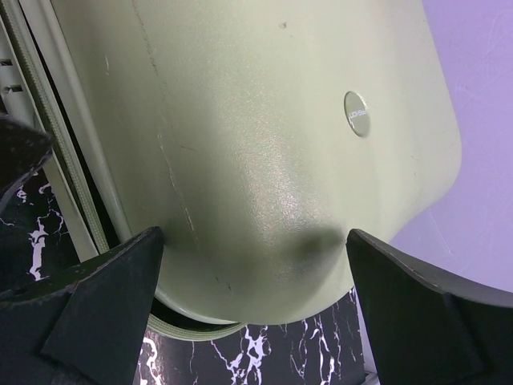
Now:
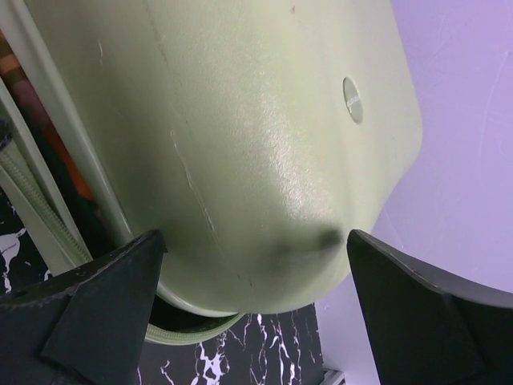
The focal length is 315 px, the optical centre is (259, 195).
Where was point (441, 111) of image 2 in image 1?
[491, 114]
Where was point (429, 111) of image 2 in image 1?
[478, 113]
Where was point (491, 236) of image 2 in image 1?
out of view
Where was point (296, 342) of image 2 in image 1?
[336, 337]
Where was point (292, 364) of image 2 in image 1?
[332, 358]
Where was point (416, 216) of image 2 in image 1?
[464, 220]
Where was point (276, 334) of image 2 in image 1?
[317, 327]
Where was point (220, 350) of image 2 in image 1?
[263, 333]
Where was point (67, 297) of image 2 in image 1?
on the gripper
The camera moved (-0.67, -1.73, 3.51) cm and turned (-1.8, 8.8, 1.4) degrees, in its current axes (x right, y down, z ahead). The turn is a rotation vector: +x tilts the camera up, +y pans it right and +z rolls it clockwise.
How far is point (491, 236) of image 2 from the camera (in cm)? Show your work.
In image 1: out of view, so can't triangulate
Depth ≈ 45.0 cm
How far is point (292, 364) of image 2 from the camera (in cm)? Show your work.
In image 1: (332, 358)
Lens distortion: small
Corrected for the turn = (332, 358) rotated by (1.8, -8.8, -1.4) degrees = (285, 341)
Parallax in y = 341 - 364 = -23 px
Pixels from centre = 341 - 195 = 146 px
Depth = (focal length * move down - pixels from centre * move ahead) / parallax = (315 * (-1.73) - 146 * 3.51) / (-23) = (-544.95 - 512.46) / (-23) = -1057.41 / (-23) = 46.0 cm
